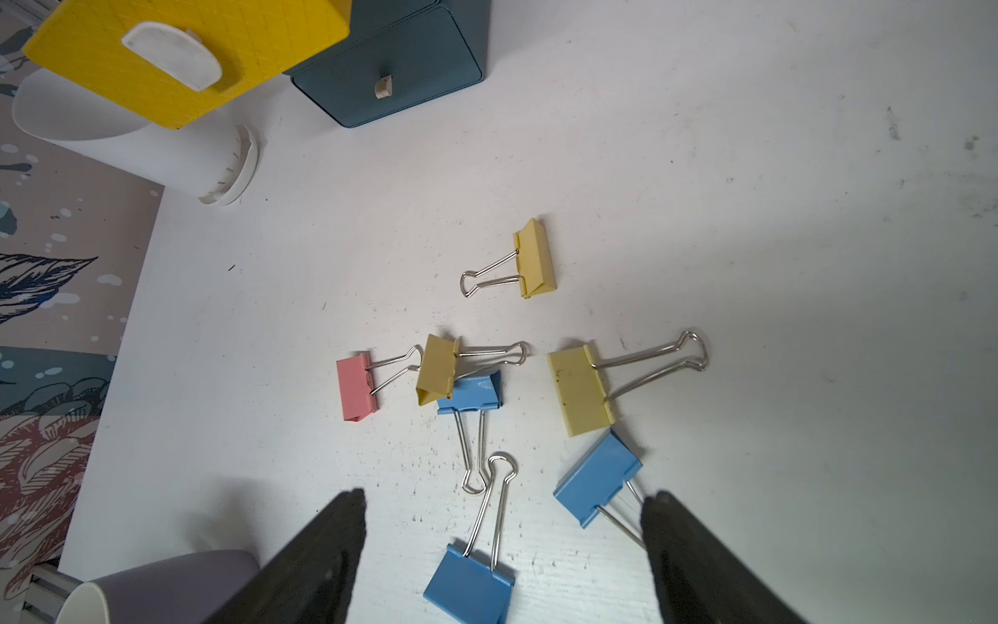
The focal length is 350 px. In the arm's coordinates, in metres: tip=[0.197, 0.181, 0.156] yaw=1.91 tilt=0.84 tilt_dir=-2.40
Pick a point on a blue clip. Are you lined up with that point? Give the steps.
Blue clip: at (587, 488)
Spot straight below the gripper: (591, 462)
Error right in the image ≈ -0.004 m
Error up in the image ≈ -0.014 m
Image right, in the arm's axes = (cos(yaw), sin(yaw)) = (cos(1.91), sin(1.91)) = (-0.333, 0.943)
Image up, in the arm's axes = (-sin(yaw), cos(yaw)) = (-0.943, -0.333)
Move = error right × image right + error up × image up = -0.004 × (-0.333, 0.943) + (-0.014) × (-0.943, -0.333) = (0.015, 0.001) m
New position = tip + move = (0.197, 0.181) + (0.015, 0.001) = (0.212, 0.182) m
Distance to move = √(0.015² + 0.001²) = 0.015 m
Lined up (within 0.02 m)? 0.015 < 0.02, so yes
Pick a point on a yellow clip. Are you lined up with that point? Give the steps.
Yellow clip: at (434, 382)
Spot straight below the gripper: (591, 462)
Error right in the image ≈ -0.105 m
Error up in the image ≈ 0.046 m
Image right, in the arm's axes = (cos(yaw), sin(yaw)) = (cos(1.91), sin(1.91)) = (-0.333, 0.943)
Image up, in the arm's axes = (-sin(yaw), cos(yaw)) = (-0.943, -0.333)
Move = error right × image right + error up × image up = -0.105 × (-0.333, 0.943) + 0.046 × (-0.943, -0.333) = (-0.008, -0.114) m
New position = tip + move = (0.197, 0.181) + (-0.008, -0.114) = (0.189, 0.067) m
Distance to move = √((-0.008)² + (-0.114)²) = 0.114 m
Lined up (within 0.02 m)? 0.114 ≥ 0.02, so no
